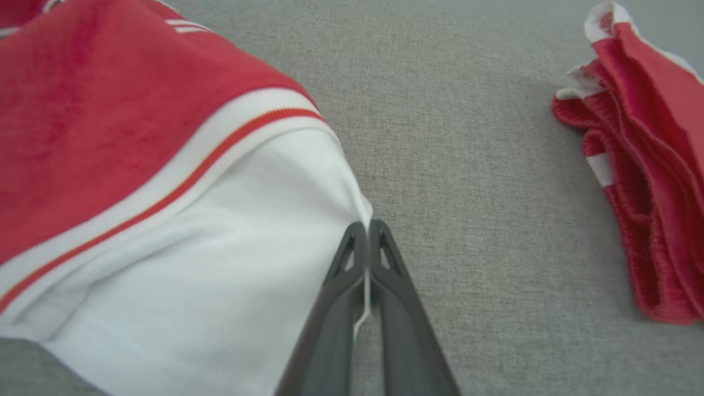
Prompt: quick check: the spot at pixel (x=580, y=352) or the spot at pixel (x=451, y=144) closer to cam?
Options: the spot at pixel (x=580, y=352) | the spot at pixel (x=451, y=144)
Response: the spot at pixel (x=580, y=352)

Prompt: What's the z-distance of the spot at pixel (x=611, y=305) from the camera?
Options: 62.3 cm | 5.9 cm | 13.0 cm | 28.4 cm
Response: 13.0 cm

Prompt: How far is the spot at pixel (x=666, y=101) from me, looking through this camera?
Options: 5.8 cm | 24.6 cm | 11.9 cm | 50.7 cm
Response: 11.9 cm

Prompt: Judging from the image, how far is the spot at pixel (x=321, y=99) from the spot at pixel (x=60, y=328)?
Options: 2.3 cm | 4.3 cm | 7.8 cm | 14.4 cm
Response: 14.4 cm

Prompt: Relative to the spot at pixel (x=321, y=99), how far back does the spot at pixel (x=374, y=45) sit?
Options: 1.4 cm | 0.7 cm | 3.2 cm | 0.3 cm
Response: 3.2 cm

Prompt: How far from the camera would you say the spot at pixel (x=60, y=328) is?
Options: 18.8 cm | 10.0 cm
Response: 10.0 cm

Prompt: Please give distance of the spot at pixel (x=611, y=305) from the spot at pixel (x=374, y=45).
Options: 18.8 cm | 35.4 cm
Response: 18.8 cm

